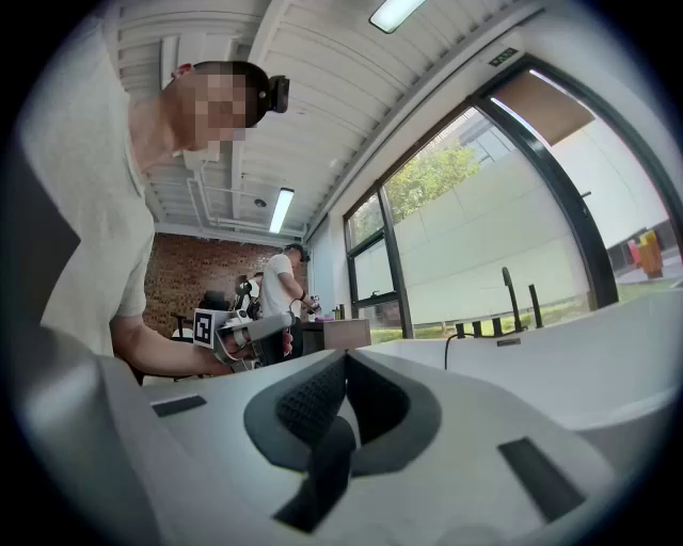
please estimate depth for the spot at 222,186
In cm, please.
210.2 cm.
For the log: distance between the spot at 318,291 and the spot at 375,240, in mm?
1476 mm.
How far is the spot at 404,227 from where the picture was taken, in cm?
173.9 cm.
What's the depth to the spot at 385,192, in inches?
80.6 in.
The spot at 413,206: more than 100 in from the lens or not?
No.
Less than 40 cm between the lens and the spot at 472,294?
No.
